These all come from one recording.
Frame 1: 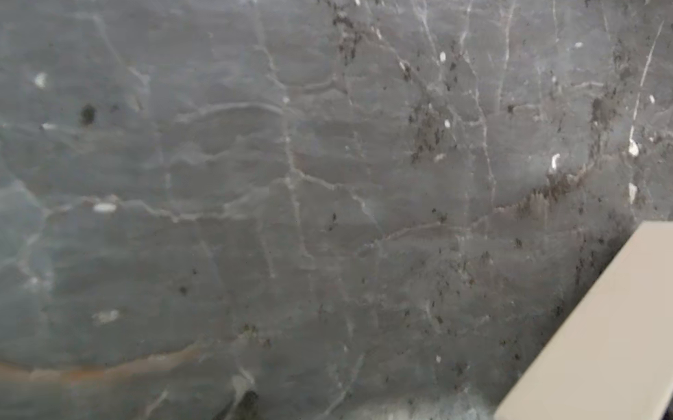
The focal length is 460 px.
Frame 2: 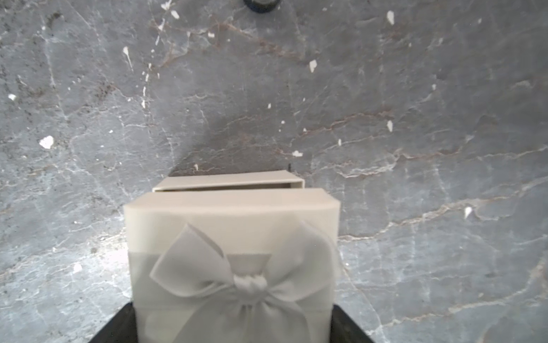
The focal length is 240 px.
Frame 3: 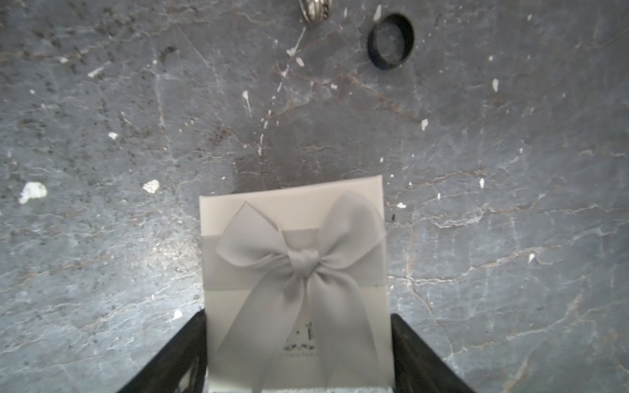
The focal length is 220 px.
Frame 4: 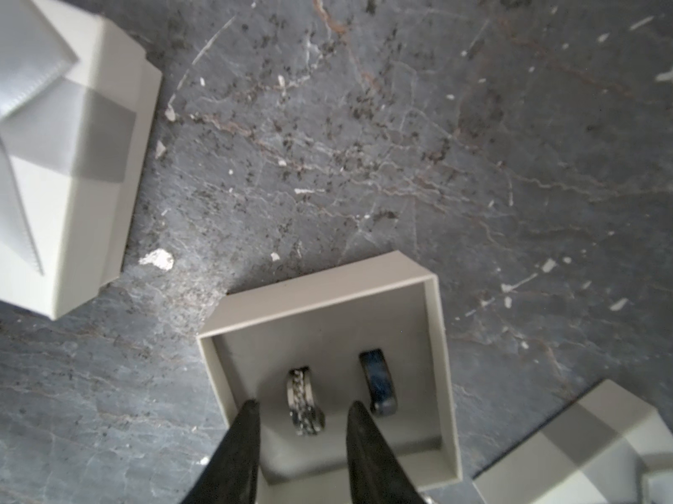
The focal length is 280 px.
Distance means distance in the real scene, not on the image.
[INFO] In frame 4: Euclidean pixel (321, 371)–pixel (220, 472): 5.2 centimeters
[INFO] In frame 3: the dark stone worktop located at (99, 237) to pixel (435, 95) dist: 20.1 centimeters
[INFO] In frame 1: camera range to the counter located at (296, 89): 9.9 centimeters
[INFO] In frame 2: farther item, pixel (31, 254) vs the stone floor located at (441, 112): the stone floor located at (441, 112)
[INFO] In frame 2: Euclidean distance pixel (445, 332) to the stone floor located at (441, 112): 14.8 centimeters
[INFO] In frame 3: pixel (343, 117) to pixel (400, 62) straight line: 4.1 centimeters
